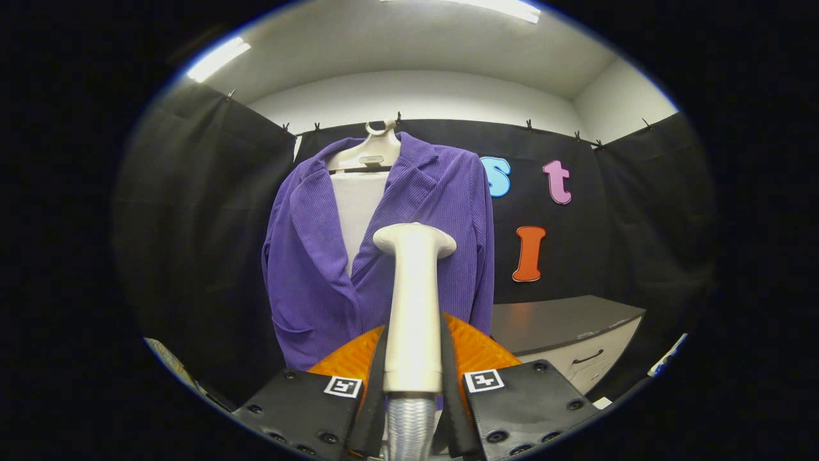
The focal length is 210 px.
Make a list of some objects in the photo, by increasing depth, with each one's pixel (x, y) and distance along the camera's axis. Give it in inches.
1. purple corduroy jacket: [317, 308], 12.6 in
2. white clothes hanger: [380, 150], 15.0 in
3. pink letter: [556, 173], 37.7 in
4. orange letter: [531, 237], 38.1 in
5. blue letter: [497, 169], 39.4 in

